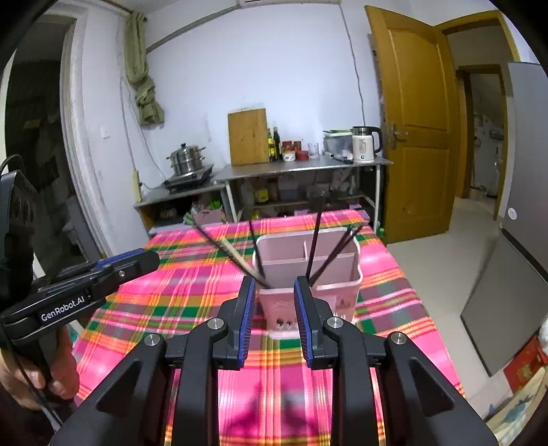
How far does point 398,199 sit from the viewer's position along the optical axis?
141.5cm

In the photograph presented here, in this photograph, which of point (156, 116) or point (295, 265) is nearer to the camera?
point (295, 265)

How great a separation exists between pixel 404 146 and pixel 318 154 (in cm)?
68.2

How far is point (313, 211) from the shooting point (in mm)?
1592

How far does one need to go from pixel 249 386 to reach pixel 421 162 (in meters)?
1.741

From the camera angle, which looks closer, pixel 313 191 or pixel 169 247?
pixel 169 247

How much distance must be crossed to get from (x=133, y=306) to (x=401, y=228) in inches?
71.82

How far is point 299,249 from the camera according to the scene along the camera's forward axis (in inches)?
13.63

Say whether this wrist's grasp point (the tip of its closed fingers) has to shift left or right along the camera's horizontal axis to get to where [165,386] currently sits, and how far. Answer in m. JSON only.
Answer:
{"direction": "left", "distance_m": 0.040}

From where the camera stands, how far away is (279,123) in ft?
5.041

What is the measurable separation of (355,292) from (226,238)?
0.463 meters

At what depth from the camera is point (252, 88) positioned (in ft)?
4.616

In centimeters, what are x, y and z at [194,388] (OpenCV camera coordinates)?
(-2.4, 4.7, 4.7)

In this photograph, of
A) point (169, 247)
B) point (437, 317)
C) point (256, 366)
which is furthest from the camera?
point (437, 317)

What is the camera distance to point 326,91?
1.391 m

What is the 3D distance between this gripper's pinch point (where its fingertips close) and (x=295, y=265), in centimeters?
17.9

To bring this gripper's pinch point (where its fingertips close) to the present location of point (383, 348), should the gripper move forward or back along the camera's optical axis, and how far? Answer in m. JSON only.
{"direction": "back", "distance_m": 0.064}

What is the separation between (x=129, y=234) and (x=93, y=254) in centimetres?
75.3

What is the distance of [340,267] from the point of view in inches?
11.90

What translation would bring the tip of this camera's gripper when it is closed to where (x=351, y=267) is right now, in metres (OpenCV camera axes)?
(0.118, 0.018, 0.172)

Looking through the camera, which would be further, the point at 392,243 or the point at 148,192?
the point at 392,243

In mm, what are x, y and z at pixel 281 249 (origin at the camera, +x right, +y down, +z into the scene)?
(14, 30, 347)

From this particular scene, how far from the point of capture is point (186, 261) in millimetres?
552

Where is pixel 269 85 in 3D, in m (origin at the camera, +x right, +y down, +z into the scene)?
(-0.026, -1.155, 1.395)

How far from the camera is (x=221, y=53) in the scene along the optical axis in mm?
1241

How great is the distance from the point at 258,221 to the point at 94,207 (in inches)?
45.21

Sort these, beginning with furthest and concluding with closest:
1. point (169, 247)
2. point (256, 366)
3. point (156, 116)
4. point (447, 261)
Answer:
point (156, 116) > point (447, 261) > point (169, 247) > point (256, 366)
